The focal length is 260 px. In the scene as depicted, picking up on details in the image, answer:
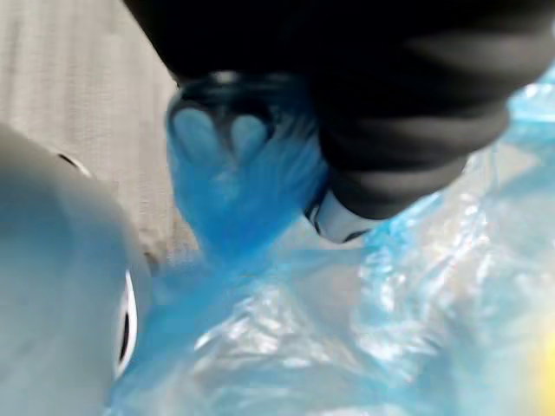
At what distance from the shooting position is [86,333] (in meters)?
0.158

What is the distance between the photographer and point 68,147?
0.492 m

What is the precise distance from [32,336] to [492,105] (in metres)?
0.188

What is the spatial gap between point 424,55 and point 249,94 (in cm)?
4.6

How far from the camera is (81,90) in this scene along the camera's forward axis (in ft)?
1.697

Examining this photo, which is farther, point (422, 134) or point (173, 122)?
point (173, 122)

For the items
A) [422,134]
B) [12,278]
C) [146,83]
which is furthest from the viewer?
[146,83]

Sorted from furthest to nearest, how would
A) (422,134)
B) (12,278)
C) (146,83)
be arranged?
(146,83), (12,278), (422,134)

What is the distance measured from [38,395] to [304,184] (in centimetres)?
16.4

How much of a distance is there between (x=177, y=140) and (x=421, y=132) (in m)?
0.074

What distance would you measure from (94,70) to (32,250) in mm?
573

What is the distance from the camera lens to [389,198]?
2.50 inches

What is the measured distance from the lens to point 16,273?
11.7 cm

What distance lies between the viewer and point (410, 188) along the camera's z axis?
2.36 inches

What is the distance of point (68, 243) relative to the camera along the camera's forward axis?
155 millimetres

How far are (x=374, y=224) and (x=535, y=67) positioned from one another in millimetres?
49

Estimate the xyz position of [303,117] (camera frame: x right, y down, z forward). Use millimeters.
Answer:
(5, -27, 74)

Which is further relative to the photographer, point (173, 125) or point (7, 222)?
point (7, 222)

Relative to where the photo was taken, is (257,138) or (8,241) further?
(8,241)

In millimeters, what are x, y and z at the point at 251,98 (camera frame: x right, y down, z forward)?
(-10, -33, 74)

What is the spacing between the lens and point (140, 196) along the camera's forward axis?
1.737 feet

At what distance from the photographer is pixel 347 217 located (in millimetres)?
81

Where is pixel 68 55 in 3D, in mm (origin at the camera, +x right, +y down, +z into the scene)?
(-430, -317, 519)
